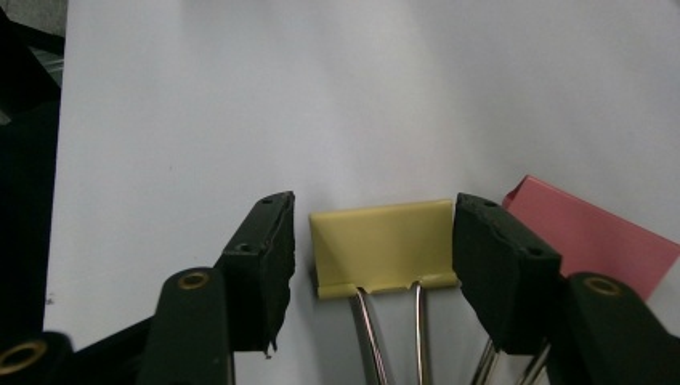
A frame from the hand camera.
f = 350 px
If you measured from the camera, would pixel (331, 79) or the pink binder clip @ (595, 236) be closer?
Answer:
the pink binder clip @ (595, 236)
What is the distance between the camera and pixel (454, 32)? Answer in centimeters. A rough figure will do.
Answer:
around 15 cm
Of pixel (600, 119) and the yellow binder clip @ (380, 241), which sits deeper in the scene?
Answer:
pixel (600, 119)
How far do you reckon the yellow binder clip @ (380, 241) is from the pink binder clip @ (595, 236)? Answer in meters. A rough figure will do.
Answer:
around 0.06 m
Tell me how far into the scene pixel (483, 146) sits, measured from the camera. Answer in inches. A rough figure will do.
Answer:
around 5 in
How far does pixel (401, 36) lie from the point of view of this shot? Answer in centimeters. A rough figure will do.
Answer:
around 15 cm
